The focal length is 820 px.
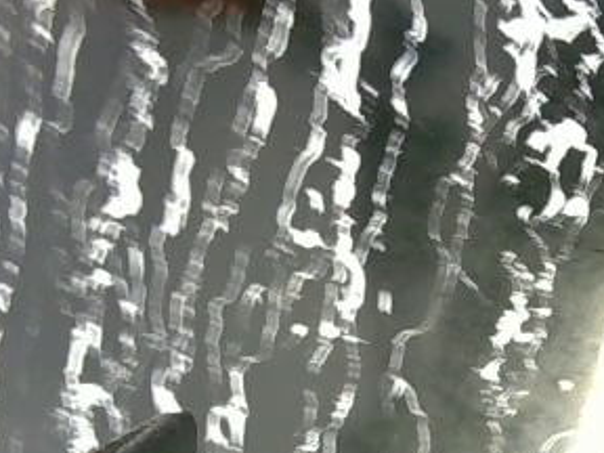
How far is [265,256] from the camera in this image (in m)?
0.457

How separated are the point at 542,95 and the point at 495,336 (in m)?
0.105

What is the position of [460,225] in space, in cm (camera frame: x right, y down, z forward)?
(7.2, -0.1, 37.0)

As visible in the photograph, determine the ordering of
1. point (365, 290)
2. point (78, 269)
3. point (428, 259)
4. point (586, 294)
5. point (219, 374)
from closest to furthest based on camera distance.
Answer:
point (586, 294) < point (428, 259) < point (365, 290) < point (219, 374) < point (78, 269)

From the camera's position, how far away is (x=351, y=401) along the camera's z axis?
1.338 feet

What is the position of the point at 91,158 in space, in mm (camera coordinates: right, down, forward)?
(-136, -43, 576)

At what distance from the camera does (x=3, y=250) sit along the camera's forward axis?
0.651m

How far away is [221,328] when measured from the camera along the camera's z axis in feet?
1.570

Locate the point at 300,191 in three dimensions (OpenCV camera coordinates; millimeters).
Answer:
(1, -17, 441)

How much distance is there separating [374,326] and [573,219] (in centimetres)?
11.6

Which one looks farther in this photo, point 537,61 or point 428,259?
point 428,259

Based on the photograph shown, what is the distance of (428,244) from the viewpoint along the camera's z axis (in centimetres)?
38.1

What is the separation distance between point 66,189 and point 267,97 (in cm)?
19.9

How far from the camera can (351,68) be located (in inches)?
16.58

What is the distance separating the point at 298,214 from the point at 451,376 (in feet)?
0.409

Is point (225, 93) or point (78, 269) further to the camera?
point (78, 269)

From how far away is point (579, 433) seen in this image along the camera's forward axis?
1.051 feet

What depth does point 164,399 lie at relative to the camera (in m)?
0.511

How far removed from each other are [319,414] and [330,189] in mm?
115

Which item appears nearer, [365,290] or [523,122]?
[523,122]

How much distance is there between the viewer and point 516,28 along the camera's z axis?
356 mm

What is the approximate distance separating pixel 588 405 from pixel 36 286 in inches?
16.75

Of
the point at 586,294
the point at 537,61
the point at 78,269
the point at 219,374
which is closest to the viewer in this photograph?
the point at 586,294
